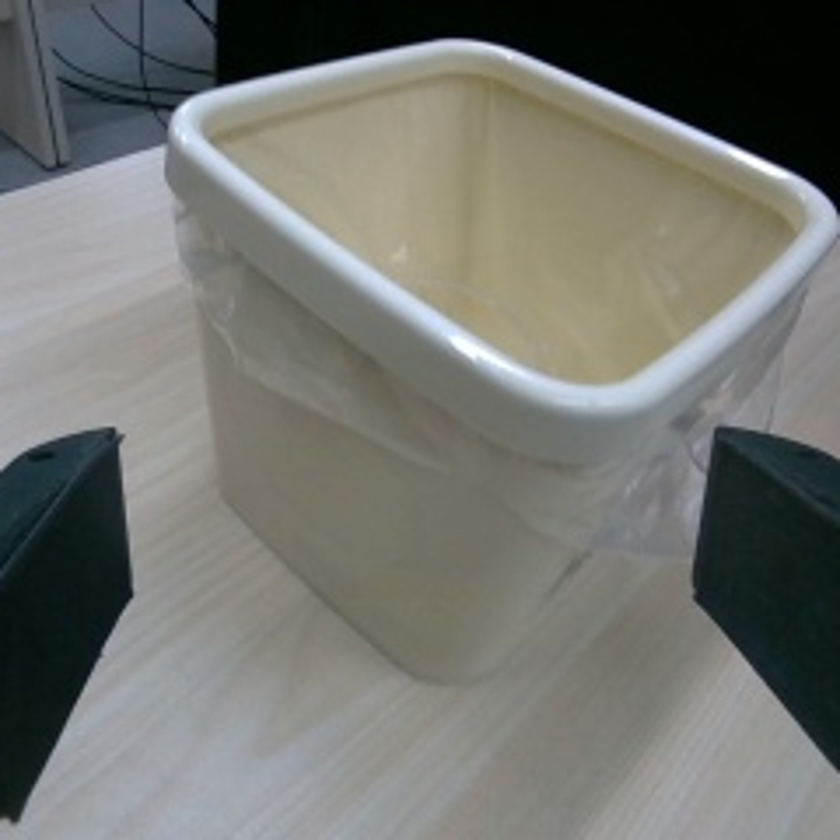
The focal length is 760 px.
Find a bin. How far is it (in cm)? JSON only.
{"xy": [498, 264], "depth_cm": 33.4}
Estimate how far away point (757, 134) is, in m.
0.992
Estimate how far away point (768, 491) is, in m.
0.085
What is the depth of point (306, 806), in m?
0.234
